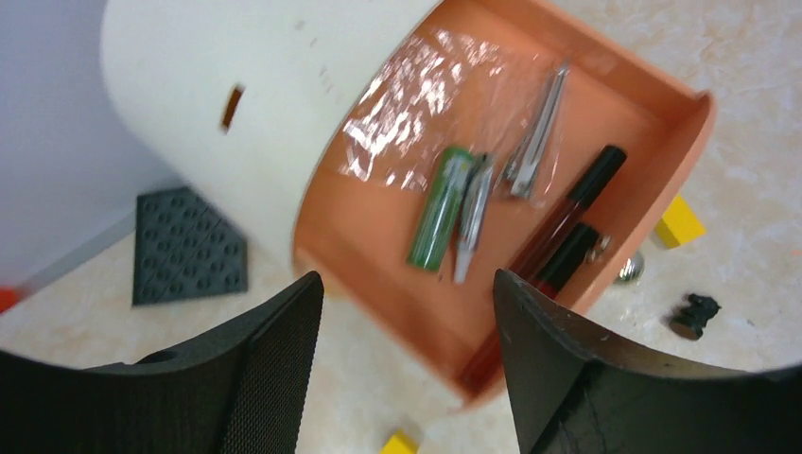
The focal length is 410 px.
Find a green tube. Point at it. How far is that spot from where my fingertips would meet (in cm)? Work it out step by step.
Where the fingertips would meet: pixel (407, 280), depth ≈ 14.9 cm
Green tube: pixel (446, 193), depth ≈ 21.2 cm
Forward = object depth - fingertip depth = 21.2 - 14.9 = 6.3 cm
Right of the fingertips ≈ 2.0 cm
Down from the fingertips ≈ -3.7 cm
Straight-line distance = sqrt(forward^2 + right^2 + down^2) = sqrt(6.3^2 + 2.0^2 + (-3.7)^2) = 7.6 cm
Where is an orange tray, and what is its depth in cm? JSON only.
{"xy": [633, 109], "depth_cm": 22.6}
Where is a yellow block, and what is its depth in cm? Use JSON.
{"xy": [677, 229], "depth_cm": 34.8}
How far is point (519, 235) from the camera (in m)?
0.221
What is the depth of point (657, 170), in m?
0.185
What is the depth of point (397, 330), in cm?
20.2
